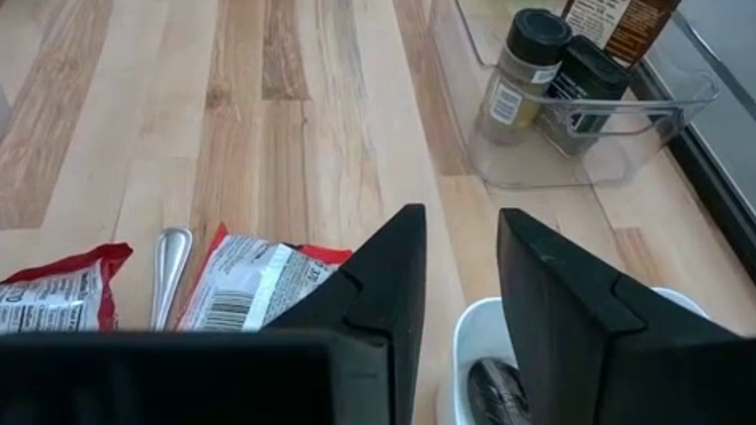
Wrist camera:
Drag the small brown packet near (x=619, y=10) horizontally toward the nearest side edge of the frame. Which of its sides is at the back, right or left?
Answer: Left
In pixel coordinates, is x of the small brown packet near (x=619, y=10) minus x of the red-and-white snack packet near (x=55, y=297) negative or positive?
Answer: Positive
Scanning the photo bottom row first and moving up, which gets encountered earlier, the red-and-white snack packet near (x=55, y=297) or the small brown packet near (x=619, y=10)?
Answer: The red-and-white snack packet
